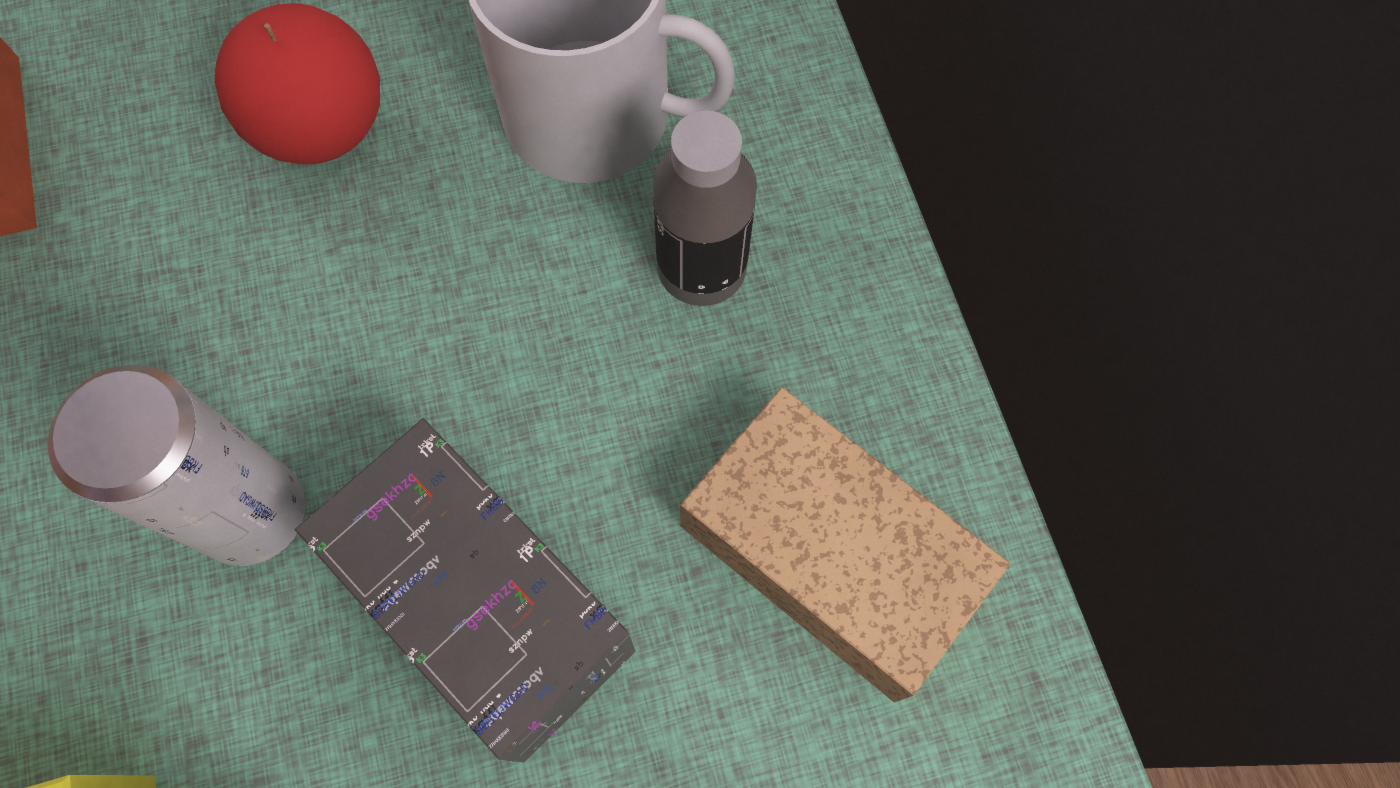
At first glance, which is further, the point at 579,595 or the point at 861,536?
the point at 861,536

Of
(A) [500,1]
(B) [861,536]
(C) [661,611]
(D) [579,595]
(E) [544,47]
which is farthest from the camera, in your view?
(E) [544,47]

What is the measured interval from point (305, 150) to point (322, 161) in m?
0.019

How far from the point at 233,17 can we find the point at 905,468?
0.452m

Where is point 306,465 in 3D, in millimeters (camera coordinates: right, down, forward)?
(-192, 35, 531)

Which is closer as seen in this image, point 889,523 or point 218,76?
point 889,523

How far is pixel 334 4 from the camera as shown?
0.623m

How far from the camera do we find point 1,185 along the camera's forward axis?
1.784ft

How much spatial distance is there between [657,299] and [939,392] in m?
0.152

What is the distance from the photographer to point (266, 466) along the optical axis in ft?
1.554

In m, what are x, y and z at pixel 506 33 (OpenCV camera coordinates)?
(-0.101, -0.189, 0.569)

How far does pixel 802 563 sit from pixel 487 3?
310 millimetres

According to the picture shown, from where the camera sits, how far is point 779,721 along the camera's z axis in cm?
49.5

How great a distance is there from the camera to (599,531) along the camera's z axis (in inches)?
20.58

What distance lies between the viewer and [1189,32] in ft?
2.093

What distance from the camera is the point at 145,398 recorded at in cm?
40.1

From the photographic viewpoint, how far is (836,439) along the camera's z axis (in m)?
0.492
